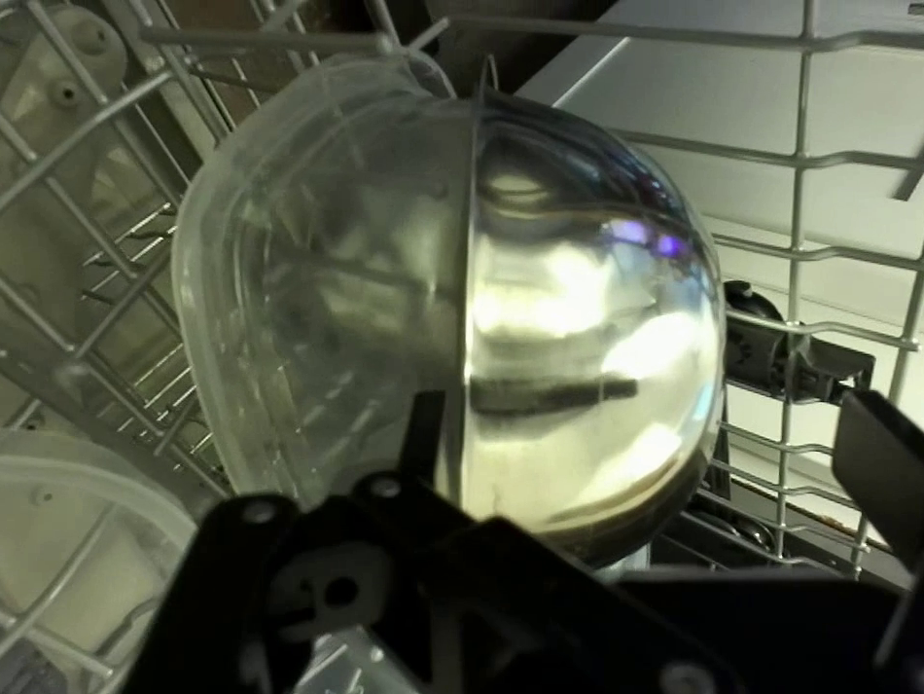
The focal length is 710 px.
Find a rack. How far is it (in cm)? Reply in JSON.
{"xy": [799, 161], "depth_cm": 24.4}
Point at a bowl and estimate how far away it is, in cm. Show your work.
Location: (593, 322)
Edge pixels: (173, 239), (723, 355)
Apparent span = √((723 - 173)² + (355 - 239)²) = 562 px
Physical span ≈ 15.4 cm
Distance from the camera = focal length · physical span / apparent span = 710 · 15.4 / 562 = 19.5 cm
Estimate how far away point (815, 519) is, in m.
0.495
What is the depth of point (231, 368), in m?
0.176
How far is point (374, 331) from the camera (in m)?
0.171
